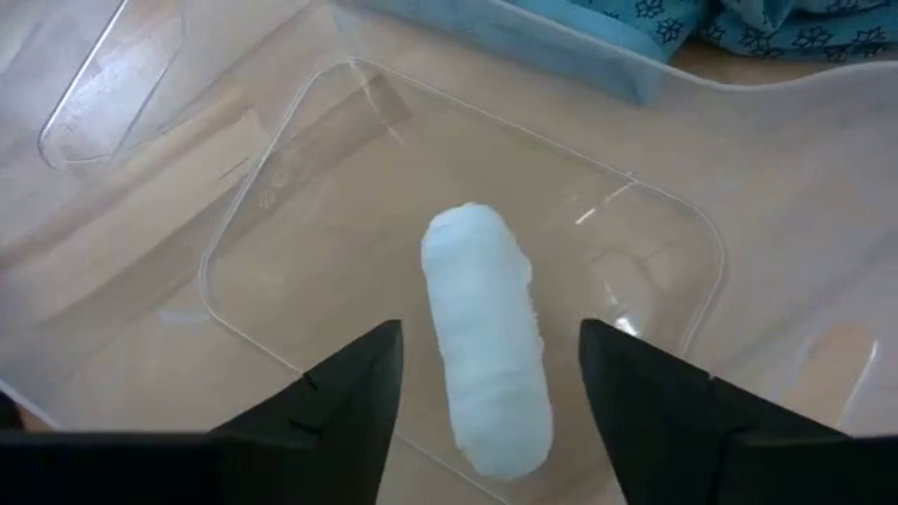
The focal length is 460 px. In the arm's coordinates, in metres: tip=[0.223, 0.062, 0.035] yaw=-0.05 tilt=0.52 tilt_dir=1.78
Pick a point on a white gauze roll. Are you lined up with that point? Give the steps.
White gauze roll: at (474, 264)
Spot straight below the gripper: (500, 334)
Gap right in the image ≈ -0.008 m
Gap up in the image ≈ 0.021 m
Image right, in the arm's axes = (cos(yaw), sin(yaw)) = (cos(-0.05), sin(-0.05)) = (0.999, -0.050)
Image up, in the arm's axes = (-sin(yaw), cos(yaw)) = (0.050, 0.999)
Move = gap right × image right + gap up × image up = -0.008 × (0.999, -0.050) + 0.021 × (0.050, 0.999) = (-0.007, 0.021) m
Goal = tip + move = (0.223, 0.062) + (-0.007, 0.021) = (0.216, 0.083) m
Distance to move = √((-0.007)² + 0.021²) = 0.022 m
Lined up (within 0.02 m)? 0.022 ≥ 0.02, so no
